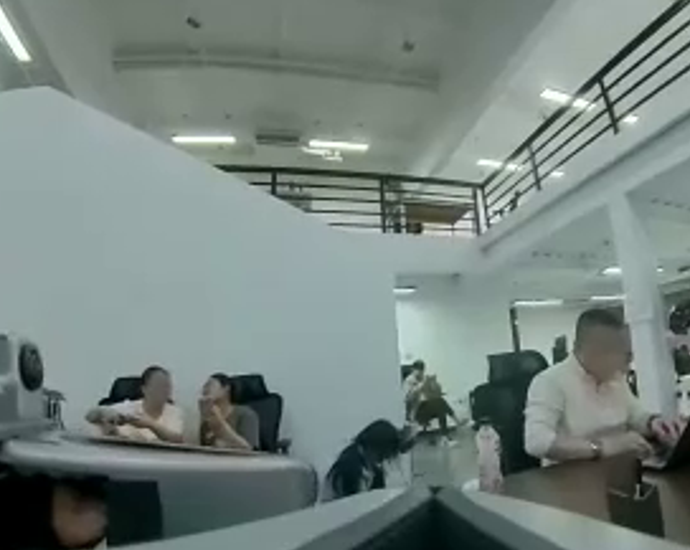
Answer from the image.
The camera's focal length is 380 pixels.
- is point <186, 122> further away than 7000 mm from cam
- no
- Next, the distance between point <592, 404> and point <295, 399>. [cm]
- About 176.8 cm.
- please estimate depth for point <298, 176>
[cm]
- Depth: 401.8 cm.
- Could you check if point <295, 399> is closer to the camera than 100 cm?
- no
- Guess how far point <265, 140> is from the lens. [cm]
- I'd say 563.5 cm.
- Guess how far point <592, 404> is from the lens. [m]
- Its depth is about 1.013 m.
